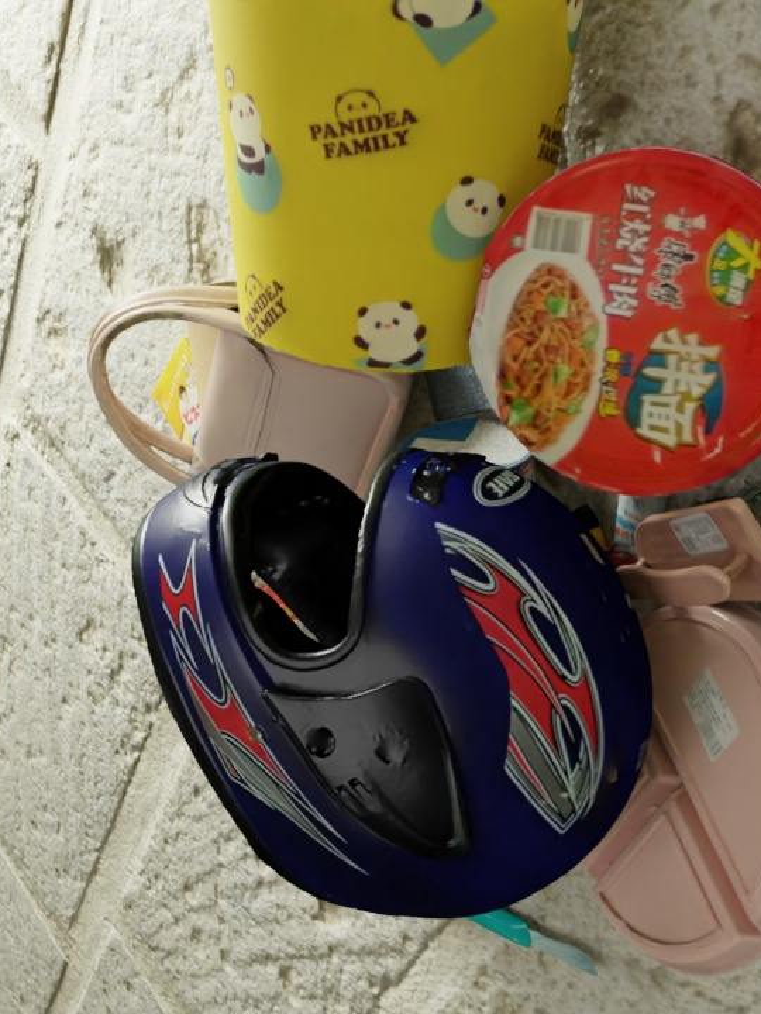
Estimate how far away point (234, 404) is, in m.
0.907
